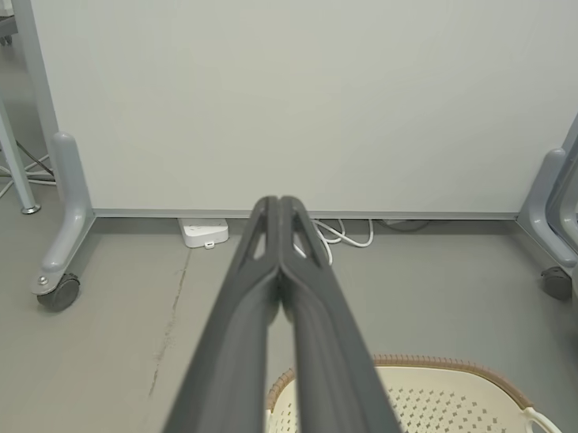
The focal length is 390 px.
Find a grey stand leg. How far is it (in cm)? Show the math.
Position in the image: (56, 284)
Endpoints: (55, 311), (77, 147)
Size in the image = sqrt((77 - 55)^2 + (311 - 147)^2) = 165 px
Real size ≈ 29.0 cm
Distance from the camera = focal length * real size / size in the image = 390 * 29.0 / 165 = 68.5 cm
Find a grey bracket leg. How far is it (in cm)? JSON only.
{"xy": [534, 223], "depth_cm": 83.0}
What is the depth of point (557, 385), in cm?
59.2
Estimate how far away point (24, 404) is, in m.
0.52
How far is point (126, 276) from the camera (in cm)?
72.9
